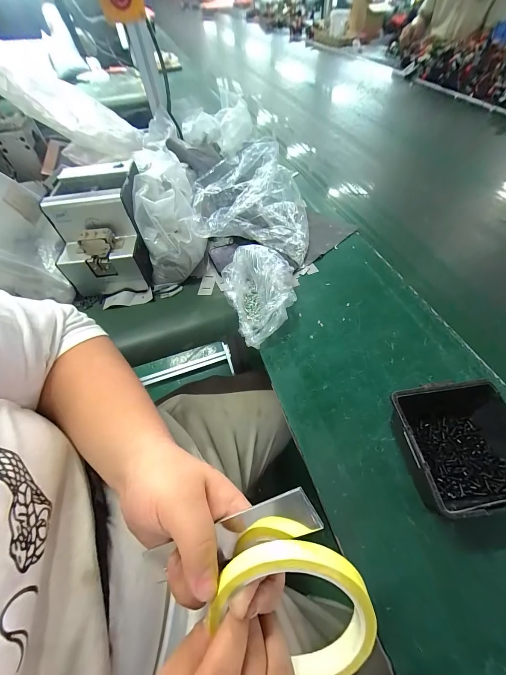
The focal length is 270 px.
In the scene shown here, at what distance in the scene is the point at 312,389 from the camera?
0.37 meters

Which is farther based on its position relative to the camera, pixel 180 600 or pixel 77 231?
pixel 77 231

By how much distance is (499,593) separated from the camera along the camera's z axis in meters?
0.25

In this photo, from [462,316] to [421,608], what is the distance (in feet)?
3.25

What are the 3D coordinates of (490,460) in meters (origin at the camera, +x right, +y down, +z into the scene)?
(0.260, 0.135, 0.298)

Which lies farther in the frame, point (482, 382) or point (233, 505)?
point (482, 382)

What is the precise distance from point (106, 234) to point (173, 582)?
44.7 centimetres

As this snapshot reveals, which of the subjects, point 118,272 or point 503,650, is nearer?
point 503,650

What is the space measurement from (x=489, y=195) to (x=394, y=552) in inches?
47.67

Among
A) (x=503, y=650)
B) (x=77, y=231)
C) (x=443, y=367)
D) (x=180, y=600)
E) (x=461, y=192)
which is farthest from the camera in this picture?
(x=461, y=192)

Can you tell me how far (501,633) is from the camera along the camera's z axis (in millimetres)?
236

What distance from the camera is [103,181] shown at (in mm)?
452

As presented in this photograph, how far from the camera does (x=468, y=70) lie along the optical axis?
39.81 inches

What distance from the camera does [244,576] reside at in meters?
0.15

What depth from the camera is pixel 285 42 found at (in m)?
1.98

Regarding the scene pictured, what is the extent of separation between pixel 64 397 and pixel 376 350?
38.9cm

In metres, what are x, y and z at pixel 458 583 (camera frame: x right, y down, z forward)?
(0.192, 0.229, 0.254)

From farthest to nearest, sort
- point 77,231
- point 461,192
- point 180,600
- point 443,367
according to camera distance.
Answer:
1. point 461,192
2. point 77,231
3. point 443,367
4. point 180,600

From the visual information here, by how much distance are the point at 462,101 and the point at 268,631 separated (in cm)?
152.3

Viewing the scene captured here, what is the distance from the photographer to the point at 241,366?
1.979 ft

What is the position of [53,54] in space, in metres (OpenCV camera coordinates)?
(-1.274, -1.807, 1.741)

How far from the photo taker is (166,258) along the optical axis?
454mm

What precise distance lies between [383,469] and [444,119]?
4.411ft
